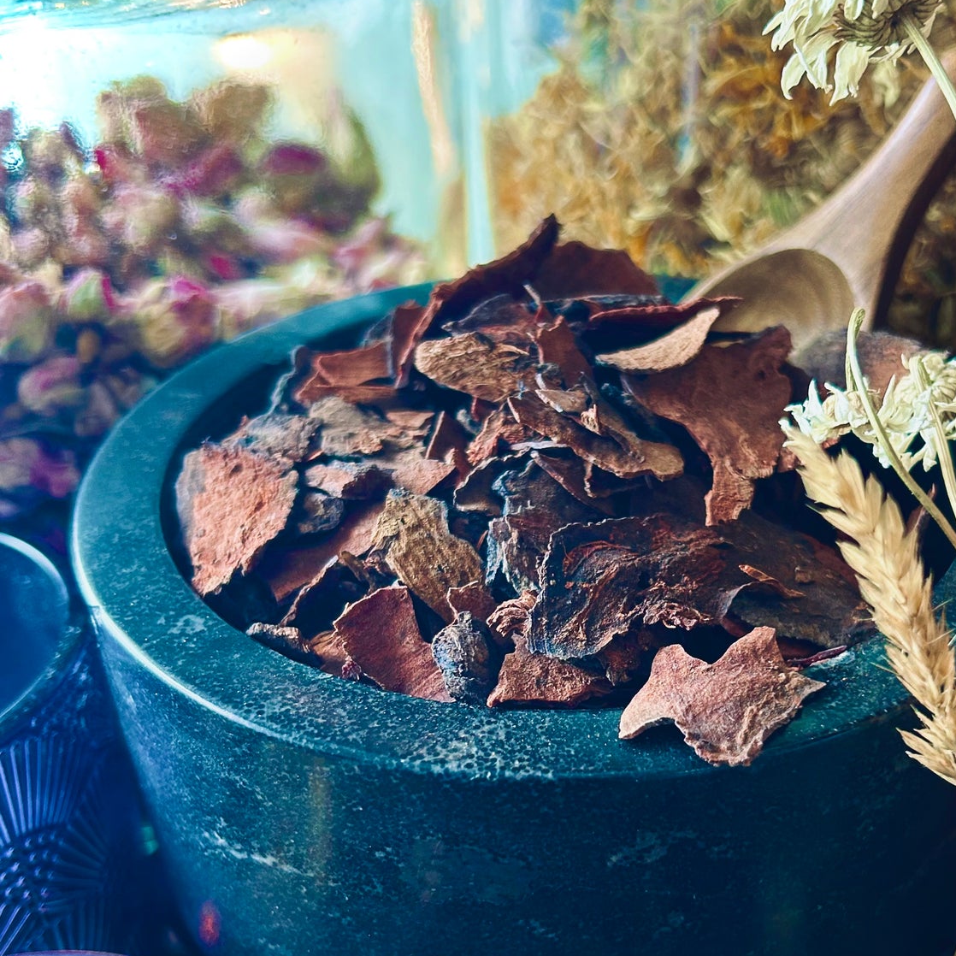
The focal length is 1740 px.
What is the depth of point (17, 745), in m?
0.27
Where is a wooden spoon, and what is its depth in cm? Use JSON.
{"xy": [860, 222], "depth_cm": 29.7}
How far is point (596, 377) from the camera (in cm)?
27.2
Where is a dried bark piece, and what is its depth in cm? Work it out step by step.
Location: (629, 581)
Opposite edges: (534, 607), (735, 558)
Size in the image = √((735 - 534)² + (607 - 558)²) = 207 px
Actual size ≈ 3.0 cm
Distance from the camera = focal length · actual size / size in the image = 1740 · 3.0 / 207 = 25.2 cm
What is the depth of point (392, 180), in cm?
38.7
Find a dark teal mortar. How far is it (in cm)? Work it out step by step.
Location: (515, 827)
Opposite edges: (112, 681), (949, 945)
Size in the image = √((949 - 112)² + (945 - 681)²) = 878 px
Actual size ≈ 12.1 cm
Distance from the camera = focal length · actual size / size in the image = 1740 · 12.1 / 878 = 24.0 cm
